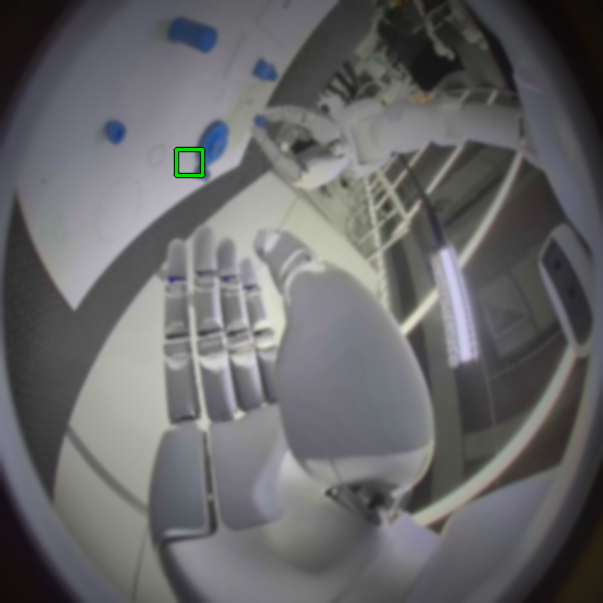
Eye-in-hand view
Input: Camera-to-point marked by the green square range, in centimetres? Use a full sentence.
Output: In this image, the depth of the point marked by the green square is roughly 18.4 centimetres.
